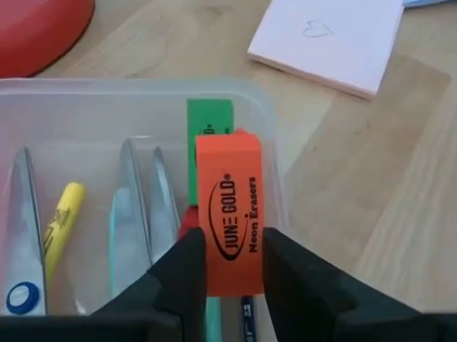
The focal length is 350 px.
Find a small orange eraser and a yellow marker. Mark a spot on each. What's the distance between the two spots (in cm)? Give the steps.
Small orange eraser: pixel (227, 153), depth ≈ 10.6 cm
Yellow marker: pixel (60, 228), depth ≈ 14.4 cm
Difference in the image plane ≈ 7.2 cm
Depth difference = 14.4 - 10.6 = 3.8 cm
Straight-line distance = sqrt(difference in the image plane^2 + depth difference^2) = sqrt(7.2^2 + 3.8^2) = 8.1 cm
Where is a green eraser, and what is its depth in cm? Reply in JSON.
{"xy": [208, 112], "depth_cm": 15.0}
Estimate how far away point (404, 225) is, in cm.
15.9
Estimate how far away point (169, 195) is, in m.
0.156
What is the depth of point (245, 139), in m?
0.109
